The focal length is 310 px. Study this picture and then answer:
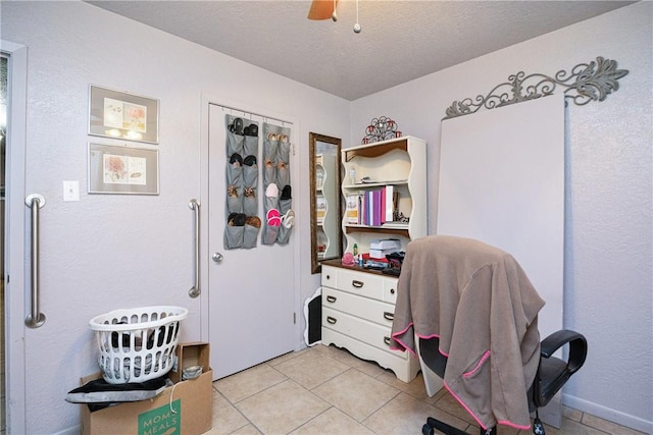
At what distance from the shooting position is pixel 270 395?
6.80ft

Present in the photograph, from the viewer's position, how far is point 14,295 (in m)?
1.54

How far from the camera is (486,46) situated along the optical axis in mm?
2193

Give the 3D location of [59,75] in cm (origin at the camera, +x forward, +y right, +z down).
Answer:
(165, -142, -75)

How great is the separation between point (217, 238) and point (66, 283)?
87 centimetres

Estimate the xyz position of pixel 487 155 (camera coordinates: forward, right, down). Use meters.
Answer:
(2.24, 1.16, -0.45)

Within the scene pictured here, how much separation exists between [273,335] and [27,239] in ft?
5.68

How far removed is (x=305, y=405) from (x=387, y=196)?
1661mm

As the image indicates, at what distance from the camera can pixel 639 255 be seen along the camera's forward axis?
1741mm

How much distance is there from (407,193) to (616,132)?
138 cm

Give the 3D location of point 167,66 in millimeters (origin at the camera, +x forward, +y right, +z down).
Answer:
(2027, -1034, -984)

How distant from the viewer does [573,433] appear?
5.64ft

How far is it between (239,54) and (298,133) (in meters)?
0.76

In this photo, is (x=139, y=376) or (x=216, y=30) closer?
(x=139, y=376)

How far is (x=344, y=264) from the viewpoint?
108 inches

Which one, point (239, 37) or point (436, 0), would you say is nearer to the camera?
point (436, 0)

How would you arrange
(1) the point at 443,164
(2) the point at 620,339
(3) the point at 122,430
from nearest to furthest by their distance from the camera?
(3) the point at 122,430, (2) the point at 620,339, (1) the point at 443,164

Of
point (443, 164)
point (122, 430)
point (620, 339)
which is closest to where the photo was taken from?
point (122, 430)

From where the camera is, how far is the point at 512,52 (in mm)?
2186

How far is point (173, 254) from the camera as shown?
80.9 inches

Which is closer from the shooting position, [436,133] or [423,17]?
[423,17]

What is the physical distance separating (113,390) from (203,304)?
769mm

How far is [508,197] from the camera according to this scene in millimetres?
2117
